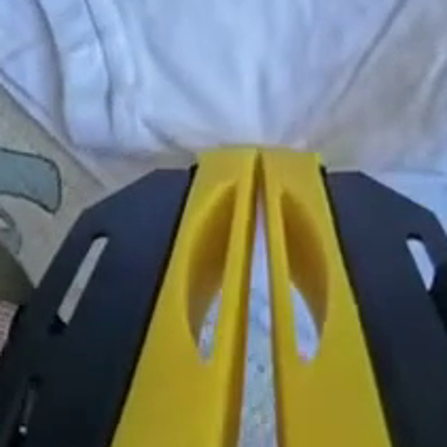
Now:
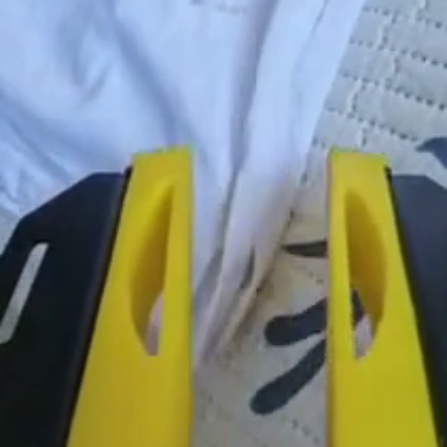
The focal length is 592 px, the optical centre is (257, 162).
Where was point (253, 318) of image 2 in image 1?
hidden
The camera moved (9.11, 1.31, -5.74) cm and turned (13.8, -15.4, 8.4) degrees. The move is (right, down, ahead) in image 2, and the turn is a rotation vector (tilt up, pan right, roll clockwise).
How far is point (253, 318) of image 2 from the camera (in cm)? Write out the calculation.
Match in image 1: hidden, so can't triangulate
Estimated depth ≈ 19.3 cm
